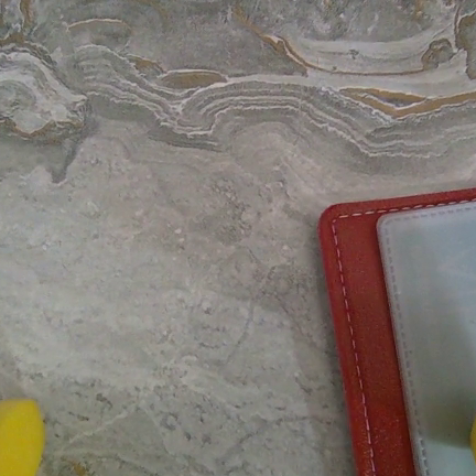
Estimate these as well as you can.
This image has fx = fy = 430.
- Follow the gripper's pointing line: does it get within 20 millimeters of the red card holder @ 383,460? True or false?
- false
